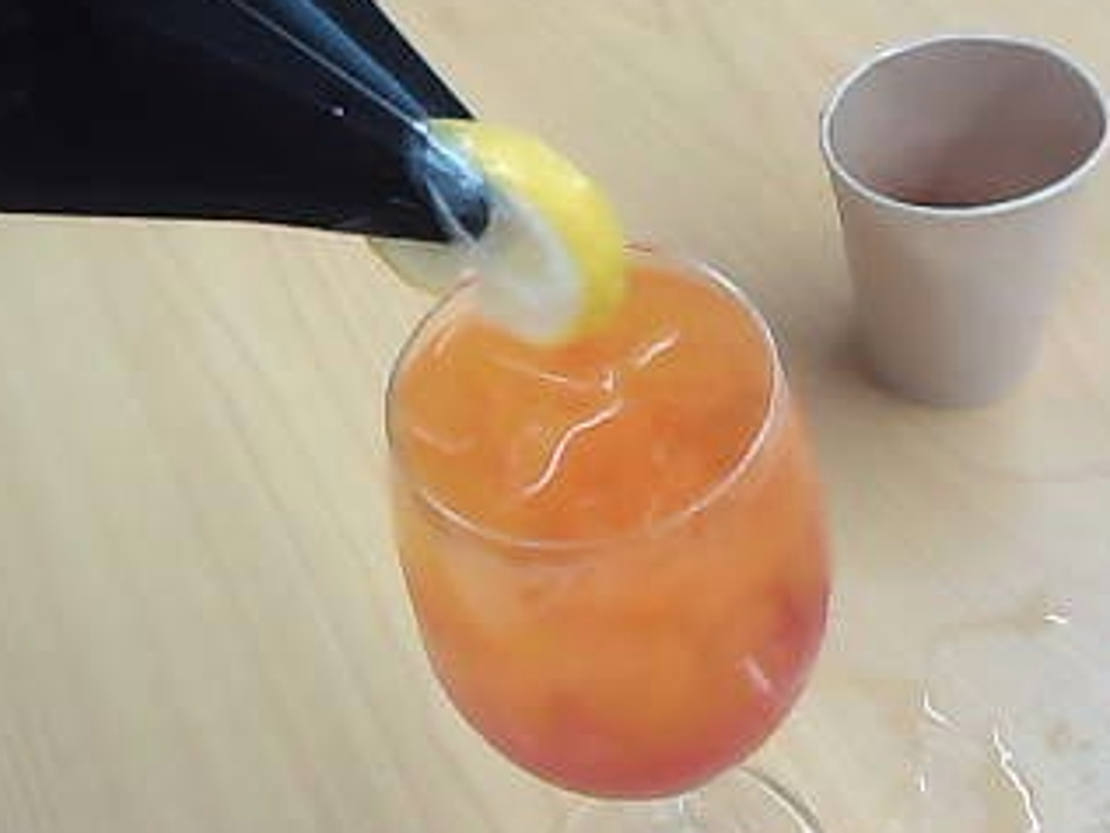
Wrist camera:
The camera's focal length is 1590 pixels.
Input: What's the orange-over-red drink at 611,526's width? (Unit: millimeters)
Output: The orange-over-red drink at 611,526 measures 68 mm across.
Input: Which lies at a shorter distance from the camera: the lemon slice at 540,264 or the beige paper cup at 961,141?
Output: Comparing the lemon slice at 540,264 and the beige paper cup at 961,141, the smaller distance from the camera belongs to the lemon slice.
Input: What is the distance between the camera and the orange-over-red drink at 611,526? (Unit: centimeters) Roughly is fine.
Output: Measured from the camera, the orange-over-red drink at 611,526 is 24 cm away.
